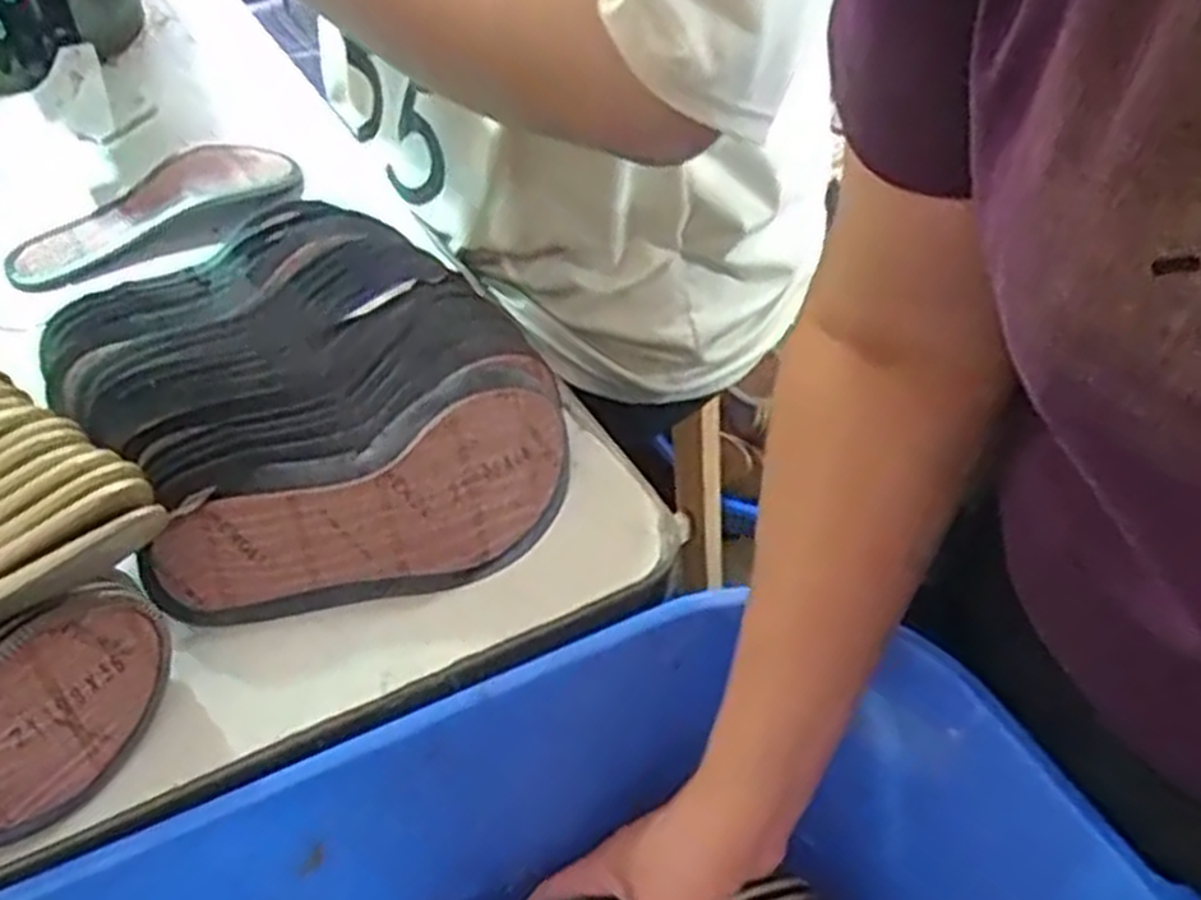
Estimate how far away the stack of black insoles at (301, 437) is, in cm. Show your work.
Edge pixels: (141, 572), (557, 381)
Actual span ≈ 25.6 cm
Span in the image = √((557 − 141)² + (572 − 381)²) = 458 px
Focal length ≈ 990 px
Distance from the camera = focal length × actual span / span in the image = 990 × 25.6 / 458 = 55.3 cm
